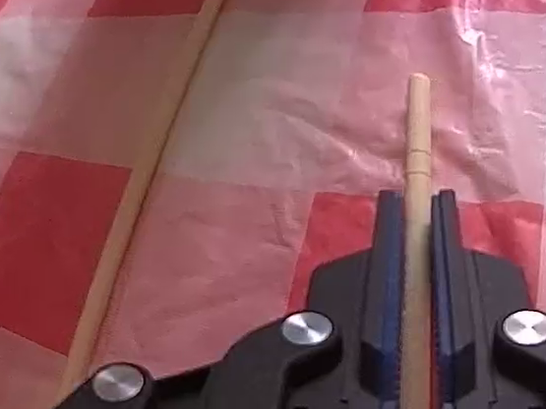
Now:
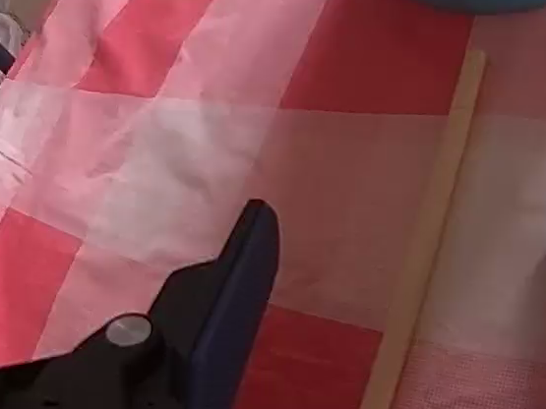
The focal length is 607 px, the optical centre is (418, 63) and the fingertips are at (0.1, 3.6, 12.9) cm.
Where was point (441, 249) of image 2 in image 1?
[182, 107]
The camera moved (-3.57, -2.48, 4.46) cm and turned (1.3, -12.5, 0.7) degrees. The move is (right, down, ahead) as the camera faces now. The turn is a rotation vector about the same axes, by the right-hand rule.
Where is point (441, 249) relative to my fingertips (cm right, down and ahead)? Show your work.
In image 1: (182, 107)
Lens distortion: large, but it has little effect on this depth
With the camera's turn undone = (182, 107) rotated by (-1.3, 12.5, -0.7) degrees = (325, 120)
Parallax in y = 120 - 249 = -129 px
Pixels from centre = 120 - 63 = 57 px
Depth = (focal length · move down - pixels from centre · move ahead) / parallax = (607 · (-2.48) - 57 · 4.46) / (-129) = (-1505.36 - 254.22) / (-129) = -1759.58 / (-129) = 13.6 cm
Right of the camera = (x - centre x) · depth / focal length = (441 - 418) · 13.6 / 607 = 0.5 cm
Down from the camera = (y - centre y) · depth / focal length = (249 - 63) · 13.6 / 607 = 4.2 cm
Offset = (right, down, depth) - fingertips = (0.5, 4.2, 13.6) - (0.1, 3.6, 12.9) = (0.4, 0.6, 0.7) cm
If I closed now, would that point be between the fingertips? yes
